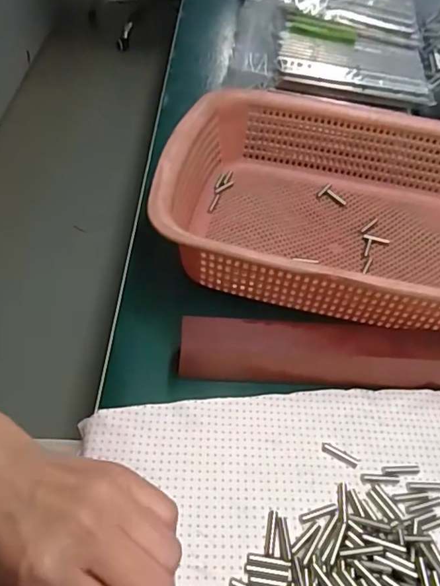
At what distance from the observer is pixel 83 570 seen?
0.189 m

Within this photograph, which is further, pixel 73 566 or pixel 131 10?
pixel 131 10

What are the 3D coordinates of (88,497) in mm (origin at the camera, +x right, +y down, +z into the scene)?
(-54, 84, 206)

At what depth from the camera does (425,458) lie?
32.0cm

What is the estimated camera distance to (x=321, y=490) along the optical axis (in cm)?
30.0

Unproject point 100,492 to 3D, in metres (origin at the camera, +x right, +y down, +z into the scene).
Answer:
(-0.050, 0.083, 0.209)

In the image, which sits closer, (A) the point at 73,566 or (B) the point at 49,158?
(A) the point at 73,566

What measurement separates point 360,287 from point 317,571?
0.556ft

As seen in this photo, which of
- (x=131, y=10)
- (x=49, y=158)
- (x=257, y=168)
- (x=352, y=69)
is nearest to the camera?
(x=352, y=69)

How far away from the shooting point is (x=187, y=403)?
0.324 meters

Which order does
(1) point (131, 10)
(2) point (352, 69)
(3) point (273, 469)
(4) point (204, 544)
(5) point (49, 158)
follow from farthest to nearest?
1. (1) point (131, 10)
2. (5) point (49, 158)
3. (2) point (352, 69)
4. (3) point (273, 469)
5. (4) point (204, 544)

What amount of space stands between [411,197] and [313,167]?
0.100m

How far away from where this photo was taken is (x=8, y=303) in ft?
5.050

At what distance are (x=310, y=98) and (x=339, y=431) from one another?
305 mm

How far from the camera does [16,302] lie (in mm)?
1542

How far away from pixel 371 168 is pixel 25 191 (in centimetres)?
143.6

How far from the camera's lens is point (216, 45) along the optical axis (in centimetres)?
63.2

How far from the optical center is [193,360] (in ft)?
1.104

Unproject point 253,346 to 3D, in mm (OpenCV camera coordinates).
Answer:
(22, 36, 332)

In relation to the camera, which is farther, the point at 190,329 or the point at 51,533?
the point at 190,329

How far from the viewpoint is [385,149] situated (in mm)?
462

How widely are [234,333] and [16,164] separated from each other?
5.338 feet

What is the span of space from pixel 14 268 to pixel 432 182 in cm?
138.3
